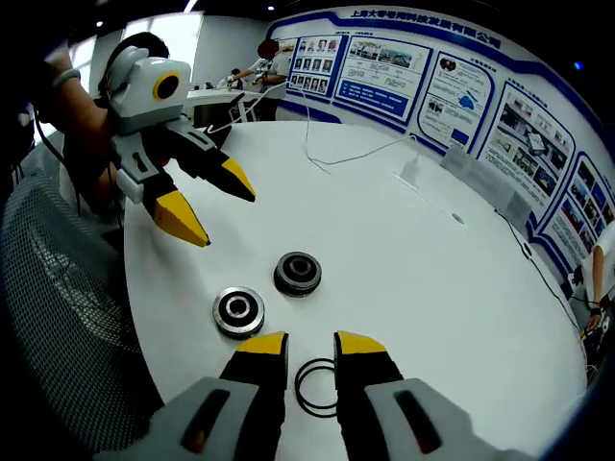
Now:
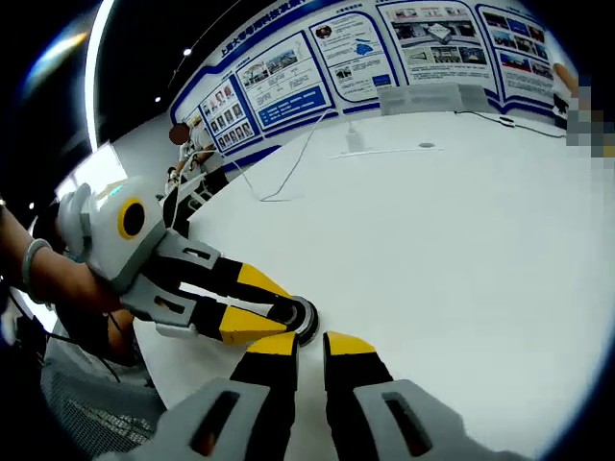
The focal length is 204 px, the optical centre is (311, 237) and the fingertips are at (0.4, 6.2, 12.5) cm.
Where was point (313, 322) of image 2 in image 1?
[314, 286]
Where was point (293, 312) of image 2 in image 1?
[307, 268]
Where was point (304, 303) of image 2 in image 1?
[317, 268]
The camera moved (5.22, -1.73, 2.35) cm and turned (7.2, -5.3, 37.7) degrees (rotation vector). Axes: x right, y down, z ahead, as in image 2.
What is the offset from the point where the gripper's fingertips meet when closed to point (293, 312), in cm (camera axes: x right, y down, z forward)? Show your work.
In image 1: (307, 268)
Lens distortion: small
Corrected for the turn = (307, 268) rotated by (-7.2, 5.3, -37.7) degrees = (354, 283)
Disparity in x = 354 − 293 = 61 px
Pixels from centre = 354 − 311 = 43 px
Depth = (focal length × move right − pixels from centre × move ahead) / disparity = (204 × 5.22 − 43 × 2.35) / 61 = (1064.88 − 101.05) / 61 = 963.83 / 61 = 15.8 cm
Right of the camera ≈ -1.4 cm
Down from the camera ≈ 6.1 cm
Offset = (right, down, depth) − fingertips = (-1.4, 6.1, 15.8) − (0.4, 6.2, 12.5) = (-1.8, -0.1, 3.3) cm
Between the fingers? no
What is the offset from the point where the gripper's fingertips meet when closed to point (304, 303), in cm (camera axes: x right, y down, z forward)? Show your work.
In image 1: (317, 268)
Lens distortion: small
Corrected for the turn = (317, 268) rotated by (-7.2, 5.3, -37.7) degrees = (362, 277)
Disparity in x = 362 − 304 = 58 px
Pixels from centre = 362 − 311 = 51 px
Depth = (focal length × move right − pixels from centre × move ahead) / disparity = (204 × 5.22 − 51 × 2.35) / 58 = (1064.88 − 119.85) / 58 = 945.03 / 58 = 16.3 cm
Right of the camera ≈ -0.6 cm
Down from the camera ≈ 5.5 cm
Offset = (right, down, depth) − fingertips = (-0.6, 5.5, 16.3) − (0.4, 6.2, 12.5) = (-1.0, -0.7, 3.8) cm
Between the fingers? no
